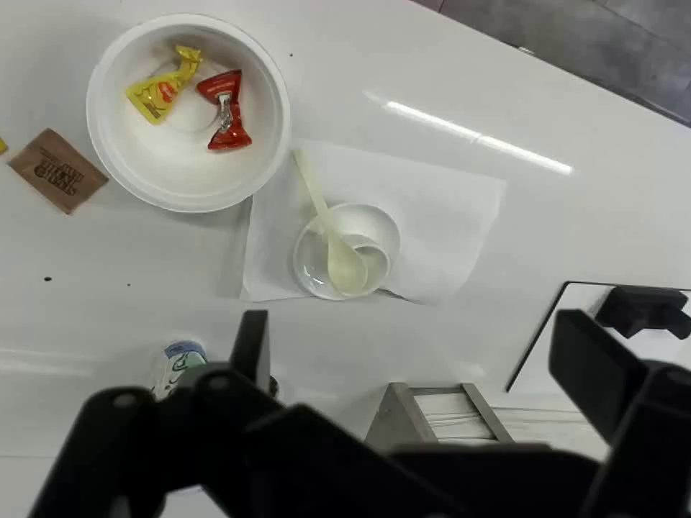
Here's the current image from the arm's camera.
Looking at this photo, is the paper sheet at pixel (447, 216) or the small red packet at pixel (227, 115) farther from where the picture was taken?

The paper sheet is the farther one.

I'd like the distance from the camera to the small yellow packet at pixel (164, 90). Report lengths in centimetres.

Depth: 42 centimetres.

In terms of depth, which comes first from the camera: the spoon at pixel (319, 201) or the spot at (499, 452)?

The spot at (499, 452).

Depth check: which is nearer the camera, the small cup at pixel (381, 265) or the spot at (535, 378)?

The small cup at pixel (381, 265) is the nearer one.

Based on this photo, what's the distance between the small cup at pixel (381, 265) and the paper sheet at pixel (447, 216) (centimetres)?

I get 11 centimetres.

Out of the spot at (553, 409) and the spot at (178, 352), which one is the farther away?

It's the spot at (553, 409).

